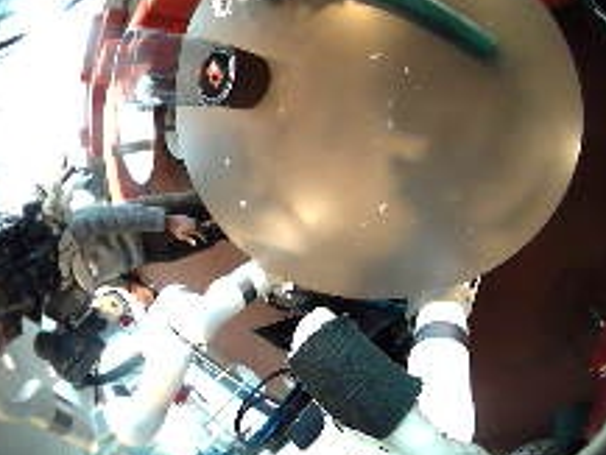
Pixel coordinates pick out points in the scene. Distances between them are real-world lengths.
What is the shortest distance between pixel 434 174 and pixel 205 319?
0.48 metres

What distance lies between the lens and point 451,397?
162 millimetres

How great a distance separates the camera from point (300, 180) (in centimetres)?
39.2

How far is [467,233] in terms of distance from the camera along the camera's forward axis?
0.881ft

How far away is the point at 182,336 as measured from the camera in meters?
0.36

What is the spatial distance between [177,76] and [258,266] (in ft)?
1.47

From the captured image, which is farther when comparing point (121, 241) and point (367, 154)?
point (121, 241)

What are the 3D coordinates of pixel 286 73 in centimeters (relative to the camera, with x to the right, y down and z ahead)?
(-2.7, -28.1, 33.6)

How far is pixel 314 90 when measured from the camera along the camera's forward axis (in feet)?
1.06

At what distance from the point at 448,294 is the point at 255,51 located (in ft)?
1.96

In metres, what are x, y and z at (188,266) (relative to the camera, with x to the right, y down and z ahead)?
(-1.493, 0.499, 2.501)

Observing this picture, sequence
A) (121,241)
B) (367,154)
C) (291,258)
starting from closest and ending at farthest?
(367,154), (291,258), (121,241)

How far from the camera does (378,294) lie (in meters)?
0.38

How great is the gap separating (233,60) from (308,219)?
0.31 metres

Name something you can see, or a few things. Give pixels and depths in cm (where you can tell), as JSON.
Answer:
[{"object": "round table", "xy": [397, 177], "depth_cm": 30.3}, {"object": "bouquet", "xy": [397, 1]}, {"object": "vase", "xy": [224, 73], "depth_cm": 28.3}]

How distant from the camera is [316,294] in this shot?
57.1 cm

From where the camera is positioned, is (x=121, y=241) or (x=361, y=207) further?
(x=121, y=241)

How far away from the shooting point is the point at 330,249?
1.326 feet
